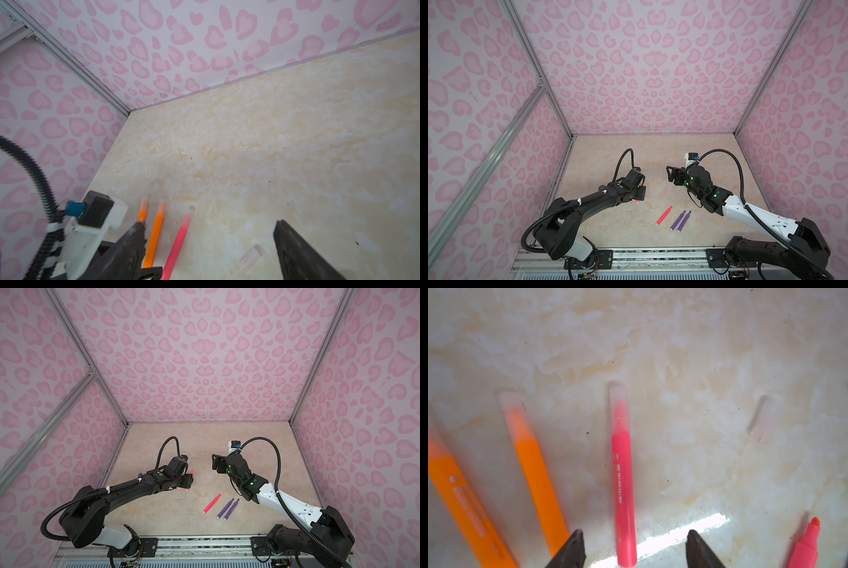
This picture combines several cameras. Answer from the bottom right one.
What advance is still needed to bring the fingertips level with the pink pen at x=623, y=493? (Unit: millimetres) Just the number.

45

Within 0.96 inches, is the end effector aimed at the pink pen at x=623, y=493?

Yep.

